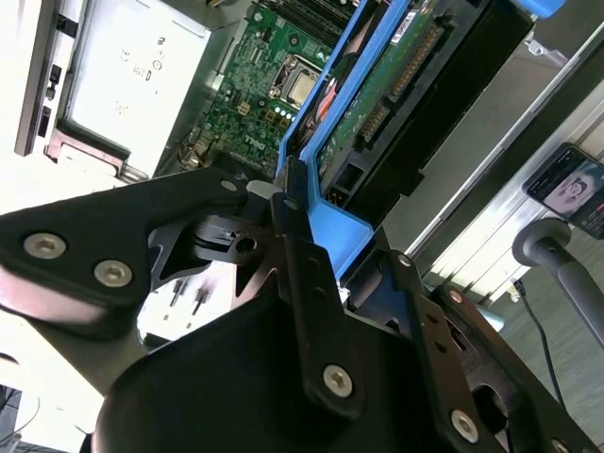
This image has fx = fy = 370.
Between the spot at pixel (492, 56) and the spot at pixel (95, 216), the greater distance from the camera belongs to the spot at pixel (492, 56).
Depth comparison of the spot at pixel (83, 351) and the spot at pixel (203, 253): the farther is the spot at pixel (203, 253).
The spot at pixel (239, 295) lies at roughly 0.11 metres from the camera.
From the lens, the bare circuit board at (382, 99) is about 0.12 metres away.
Between the spot at pixel (17, 419) and the spot at pixel (203, 124), the one that comes first in depth is the spot at pixel (203, 124).
